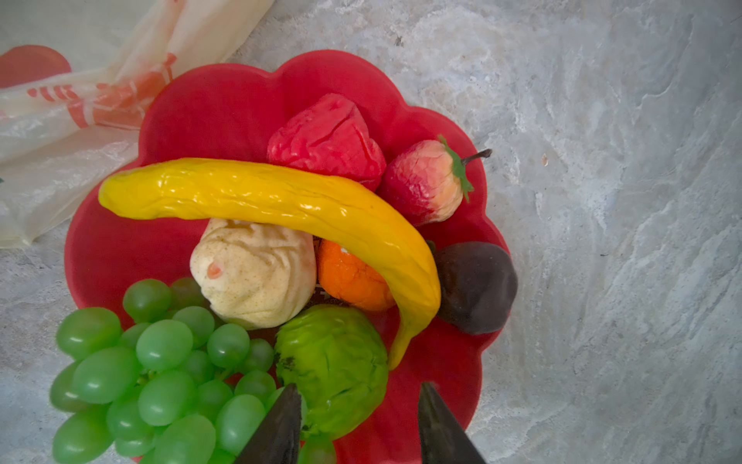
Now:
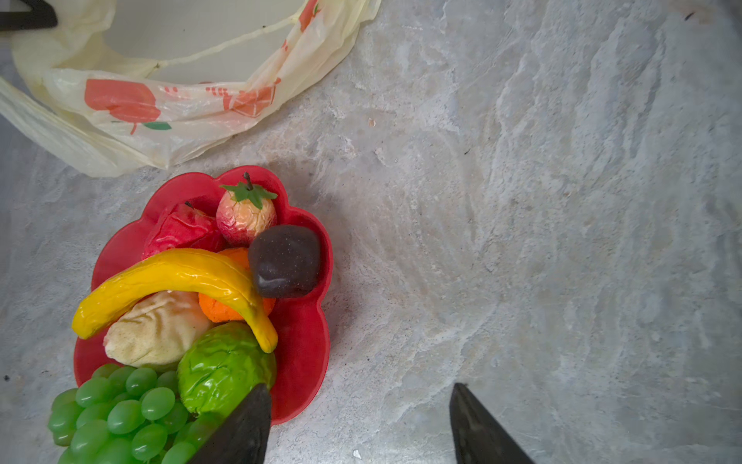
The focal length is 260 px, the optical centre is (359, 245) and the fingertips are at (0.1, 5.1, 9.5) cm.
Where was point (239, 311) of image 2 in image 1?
[410, 321]
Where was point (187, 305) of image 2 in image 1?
[312, 258]
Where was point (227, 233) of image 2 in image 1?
[408, 199]
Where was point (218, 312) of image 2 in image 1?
[354, 292]
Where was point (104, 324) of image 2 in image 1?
[180, 218]
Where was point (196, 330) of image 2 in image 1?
[307, 296]
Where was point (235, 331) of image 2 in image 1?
[369, 330]
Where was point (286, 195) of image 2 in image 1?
[485, 197]
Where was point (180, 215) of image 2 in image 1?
[361, 130]
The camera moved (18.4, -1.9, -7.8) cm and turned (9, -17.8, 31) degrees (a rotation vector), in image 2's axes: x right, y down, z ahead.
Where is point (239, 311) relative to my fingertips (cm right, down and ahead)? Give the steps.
Same point in image 1: (410, 321)
Lens distortion: small
With the camera's turn undone = (410, 321) rotated by (-9, 17.8, -31) degrees = (557, 311)
Parallax in x = 557 - 239 = 318 px
Pixels from centre = 557 - 359 = 198 px
Depth = (focal length · move right - pixels from centre · move ahead) / parallax = (260 · 18.4 - 198 · (-7.8)) / 318 = (4784 - (-1544.4)) / 318 = 6328.4 / 318 = 19.9 cm
Right of the camera ≈ -9.2 cm
Down from the camera ≈ 4.6 cm
Offset = (right, down, depth) - fingertips = (-9.2, 4.6, 19.9) - (0.1, 5.1, 9.5) = (-9.3, -0.5, 10.4) cm
Between the fingers? no
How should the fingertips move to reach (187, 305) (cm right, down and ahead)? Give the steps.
Same point in image 1: (312, 258)
Lens distortion: small
With the camera's turn undone = (312, 258) rotated by (-9, 17.8, -31) degrees = (414, 299)
Parallax in x = 414 - 187 = 227 px
Pixels from centre = 414 - 359 = 55 px
Depth = (focal length · move right - pixels from centre · move ahead) / parallax = (260 · 18.4 - 55 · (-7.8)) / 227 = (4784 - (-429)) / 227 = 5213 / 227 = 23.0 cm
Right of the camera ≈ -15.2 cm
Down from the camera ≈ 4.9 cm
Offset = (right, down, depth) - fingertips = (-15.2, 4.9, 23.0) - (0.1, 5.1, 9.5) = (-15.3, -0.2, 13.5) cm
Between the fingers? no
